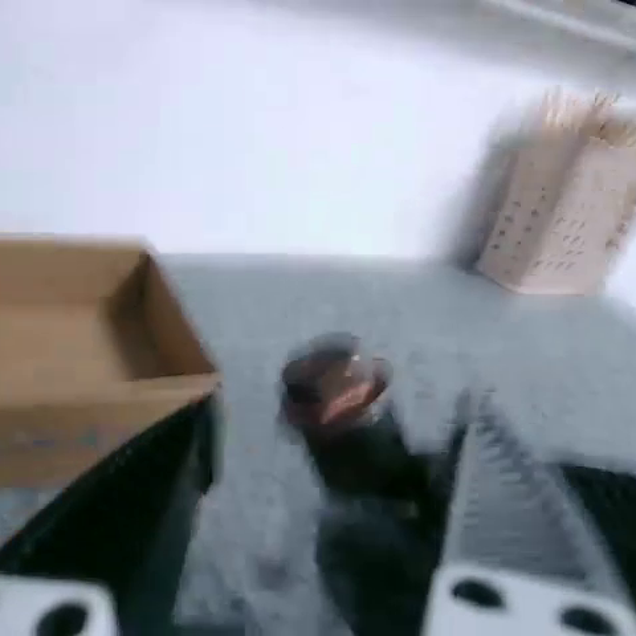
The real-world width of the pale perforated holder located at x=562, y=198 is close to 5.9 inches.
